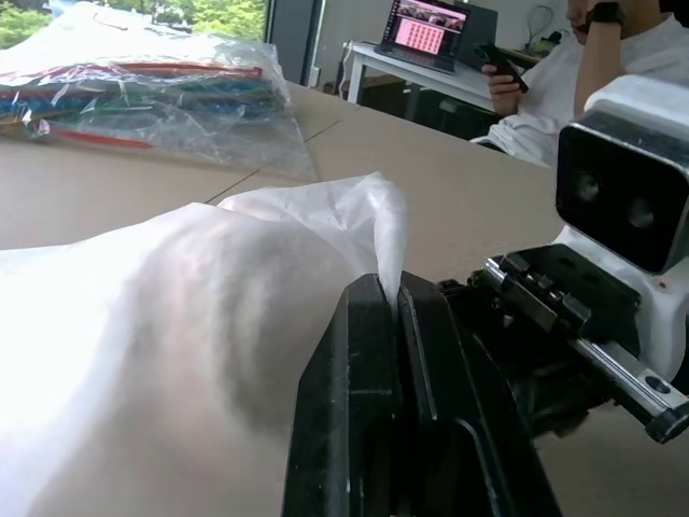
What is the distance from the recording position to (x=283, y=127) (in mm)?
463

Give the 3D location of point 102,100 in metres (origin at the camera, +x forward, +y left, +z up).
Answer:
(0.380, 0.217, 0.142)

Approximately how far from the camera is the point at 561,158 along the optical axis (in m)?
0.132

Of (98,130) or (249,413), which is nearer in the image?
(249,413)

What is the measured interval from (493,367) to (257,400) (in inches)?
1.66

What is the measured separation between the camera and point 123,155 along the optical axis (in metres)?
0.392

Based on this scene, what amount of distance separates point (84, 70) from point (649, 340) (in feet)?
1.550

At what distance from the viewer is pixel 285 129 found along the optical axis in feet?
1.521

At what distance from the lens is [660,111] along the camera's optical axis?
11.6cm

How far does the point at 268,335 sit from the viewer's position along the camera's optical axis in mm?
84

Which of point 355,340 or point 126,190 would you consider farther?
point 126,190

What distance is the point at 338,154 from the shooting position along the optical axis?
19.22 inches

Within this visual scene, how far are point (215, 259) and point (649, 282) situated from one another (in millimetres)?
139

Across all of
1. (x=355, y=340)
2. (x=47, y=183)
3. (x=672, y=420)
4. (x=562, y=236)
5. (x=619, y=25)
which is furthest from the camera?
(x=619, y=25)

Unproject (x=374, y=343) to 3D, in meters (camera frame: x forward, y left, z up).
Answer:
(0.068, -0.005, -0.013)

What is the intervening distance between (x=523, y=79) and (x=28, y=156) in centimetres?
105.6

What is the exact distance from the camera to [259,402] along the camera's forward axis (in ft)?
0.259

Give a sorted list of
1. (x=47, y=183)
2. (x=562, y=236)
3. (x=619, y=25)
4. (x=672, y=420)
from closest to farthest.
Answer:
1. (x=672, y=420)
2. (x=562, y=236)
3. (x=47, y=183)
4. (x=619, y=25)

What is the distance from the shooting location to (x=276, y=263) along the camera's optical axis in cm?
9.5

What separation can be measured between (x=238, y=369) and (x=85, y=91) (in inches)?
15.86

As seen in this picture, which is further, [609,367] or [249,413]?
[609,367]

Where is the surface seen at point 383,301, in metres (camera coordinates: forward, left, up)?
(0.078, -0.007, -0.008)

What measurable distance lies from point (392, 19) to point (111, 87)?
1.231 metres
